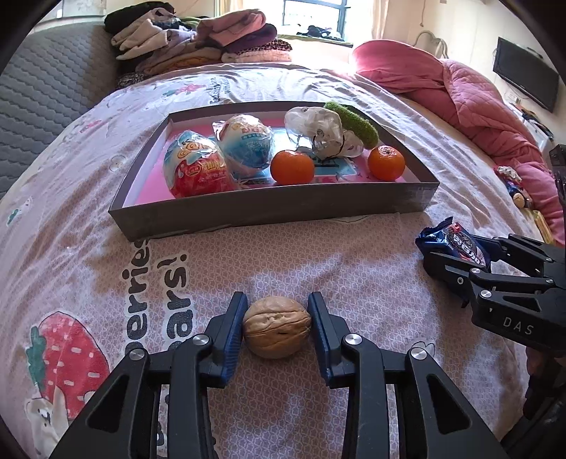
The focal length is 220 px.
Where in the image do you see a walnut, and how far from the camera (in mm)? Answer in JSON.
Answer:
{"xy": [276, 327], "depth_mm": 95}

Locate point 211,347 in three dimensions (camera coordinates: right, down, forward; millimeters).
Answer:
(-26, 41, 74)

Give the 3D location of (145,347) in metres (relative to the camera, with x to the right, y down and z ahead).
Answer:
(-0.080, 0.063, 0.101)

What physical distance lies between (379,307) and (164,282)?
0.466ft

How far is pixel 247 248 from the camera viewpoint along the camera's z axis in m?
0.15

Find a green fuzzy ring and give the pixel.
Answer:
(352,122)

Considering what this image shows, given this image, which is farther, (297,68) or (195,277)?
(297,68)

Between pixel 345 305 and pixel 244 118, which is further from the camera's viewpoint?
pixel 244 118

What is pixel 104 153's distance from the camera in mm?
242

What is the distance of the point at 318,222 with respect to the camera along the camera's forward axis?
17.2 cm

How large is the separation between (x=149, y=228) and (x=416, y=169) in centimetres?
27.3

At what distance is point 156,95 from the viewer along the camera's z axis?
0.41 m

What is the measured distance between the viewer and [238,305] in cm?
10.5

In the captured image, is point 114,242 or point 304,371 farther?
point 114,242

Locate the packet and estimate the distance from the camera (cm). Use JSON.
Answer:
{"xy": [456, 244], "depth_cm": 13.0}

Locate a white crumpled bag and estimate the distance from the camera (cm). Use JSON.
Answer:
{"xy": [324, 131], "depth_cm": 19.0}

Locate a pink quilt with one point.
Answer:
[460,95]

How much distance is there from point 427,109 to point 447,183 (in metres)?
0.60

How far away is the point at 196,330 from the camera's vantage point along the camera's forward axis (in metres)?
0.11

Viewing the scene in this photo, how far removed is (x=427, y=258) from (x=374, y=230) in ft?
0.16

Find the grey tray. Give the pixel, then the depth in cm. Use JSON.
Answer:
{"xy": [269, 208], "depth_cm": 15.8}

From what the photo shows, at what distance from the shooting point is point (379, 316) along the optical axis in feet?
0.40

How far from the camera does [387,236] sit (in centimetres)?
16.4
